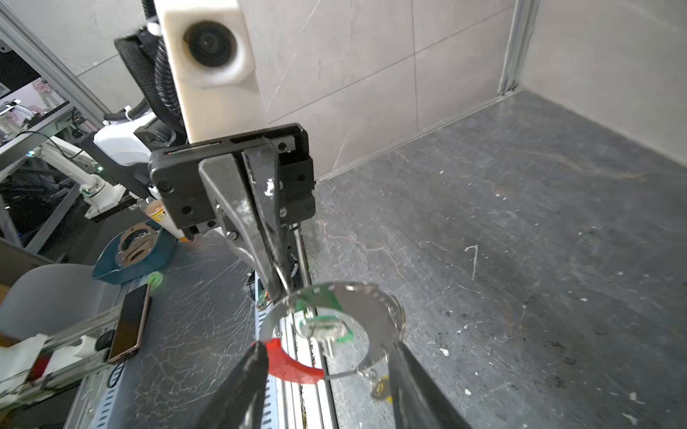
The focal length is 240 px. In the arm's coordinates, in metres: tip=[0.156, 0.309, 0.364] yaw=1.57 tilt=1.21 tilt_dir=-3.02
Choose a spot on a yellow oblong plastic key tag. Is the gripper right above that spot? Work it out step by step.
Yellow oblong plastic key tag: at (379, 388)
Where the gripper would land: (397, 417)
Offset right in the picture ≈ -0.019 m
Offset up in the picture ≈ 0.031 m
Picture right, in the arm's axes = (cos(yaw), sin(yaw)) = (cos(1.57), sin(1.57)) = (0.001, 1.000)
Picture up, in the arm's axes = (-sin(yaw), cos(yaw)) = (-1.000, 0.001)
Move = offset right · picture right + offset up · picture up = -0.019 · (0.001, 1.000) + 0.031 · (-1.000, 0.001) = (-0.031, -0.019) m
Target = tip + move = (0.156, 0.309) + (-0.031, -0.019) = (0.125, 0.290) m
Distance to move = √((-0.031)² + (-0.019)²) = 0.036 m
Lined up (within 0.02 m)? 0.036 ≥ 0.02, so no
